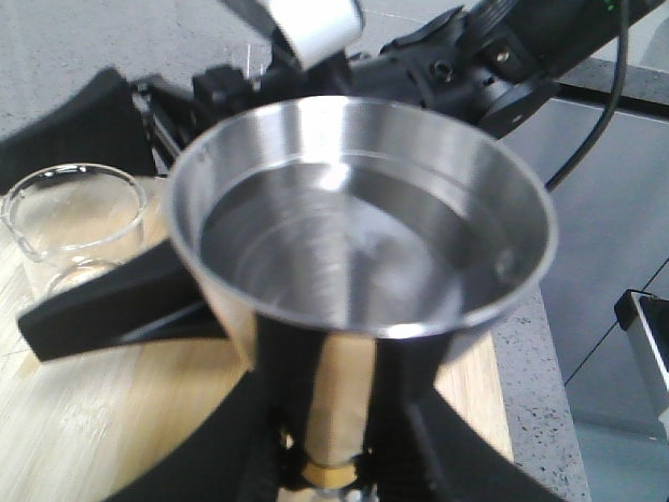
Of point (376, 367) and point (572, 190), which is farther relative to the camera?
point (572, 190)

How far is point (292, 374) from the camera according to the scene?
65mm

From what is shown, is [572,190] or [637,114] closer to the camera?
[637,114]

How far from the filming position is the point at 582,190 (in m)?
0.795

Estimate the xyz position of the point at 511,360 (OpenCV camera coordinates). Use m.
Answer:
(0.093, 0.057, 0.284)

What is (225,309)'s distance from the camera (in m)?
0.061

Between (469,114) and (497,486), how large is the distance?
0.221m

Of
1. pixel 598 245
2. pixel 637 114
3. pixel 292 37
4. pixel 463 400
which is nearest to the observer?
pixel 292 37

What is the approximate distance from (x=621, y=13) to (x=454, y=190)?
7.96 inches

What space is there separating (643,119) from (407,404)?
30.16 inches

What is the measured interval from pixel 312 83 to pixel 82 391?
0.513 feet

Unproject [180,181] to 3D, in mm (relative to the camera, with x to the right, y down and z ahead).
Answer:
(-21, -10, 73)

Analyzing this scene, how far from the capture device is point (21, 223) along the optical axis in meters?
0.198

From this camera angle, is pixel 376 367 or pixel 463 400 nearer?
pixel 376 367

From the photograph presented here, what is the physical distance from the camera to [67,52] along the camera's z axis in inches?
17.43

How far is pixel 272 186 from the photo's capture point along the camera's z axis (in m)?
0.092

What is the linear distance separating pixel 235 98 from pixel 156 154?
0.076 meters

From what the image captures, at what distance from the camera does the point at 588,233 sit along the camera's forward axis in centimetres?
85.3

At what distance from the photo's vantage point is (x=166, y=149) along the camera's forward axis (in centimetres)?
25.1

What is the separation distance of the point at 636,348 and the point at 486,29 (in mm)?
310

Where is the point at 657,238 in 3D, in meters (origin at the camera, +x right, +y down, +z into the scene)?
(0.507, -0.020, 0.841)

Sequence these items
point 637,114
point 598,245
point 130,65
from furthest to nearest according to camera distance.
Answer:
point 598,245 → point 637,114 → point 130,65

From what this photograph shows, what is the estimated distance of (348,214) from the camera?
0.098 metres
